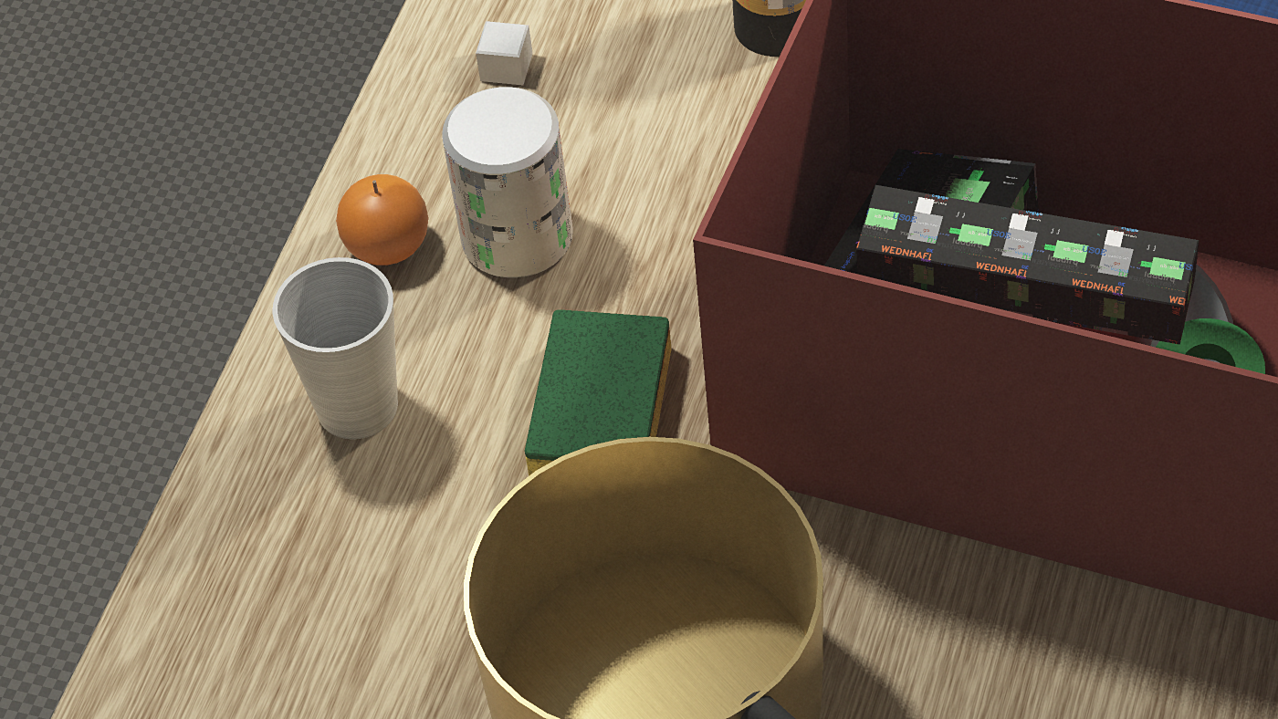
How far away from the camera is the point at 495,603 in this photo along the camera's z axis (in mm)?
1717

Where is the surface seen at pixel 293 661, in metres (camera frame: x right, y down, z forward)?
(-0.205, 0.180, 1.765)

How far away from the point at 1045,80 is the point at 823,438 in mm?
271

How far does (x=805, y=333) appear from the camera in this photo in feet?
5.52

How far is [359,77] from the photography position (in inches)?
125.60

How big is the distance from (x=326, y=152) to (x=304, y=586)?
1.38 m

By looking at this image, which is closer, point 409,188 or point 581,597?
point 581,597

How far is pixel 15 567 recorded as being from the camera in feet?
9.27

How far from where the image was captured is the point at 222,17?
326.0cm

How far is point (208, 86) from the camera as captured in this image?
3198 mm

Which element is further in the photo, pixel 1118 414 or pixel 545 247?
pixel 545 247

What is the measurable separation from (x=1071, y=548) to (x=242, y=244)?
58.28 inches

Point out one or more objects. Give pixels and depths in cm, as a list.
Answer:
- can (508, 182): 185.6 cm
- cube (504, 53): 201.8 cm

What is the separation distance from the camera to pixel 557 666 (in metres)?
1.75

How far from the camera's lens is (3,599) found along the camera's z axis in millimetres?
2805

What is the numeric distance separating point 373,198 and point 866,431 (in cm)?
38.1

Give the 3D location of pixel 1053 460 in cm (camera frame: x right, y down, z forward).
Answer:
(23.6, 5.7, 169.0)
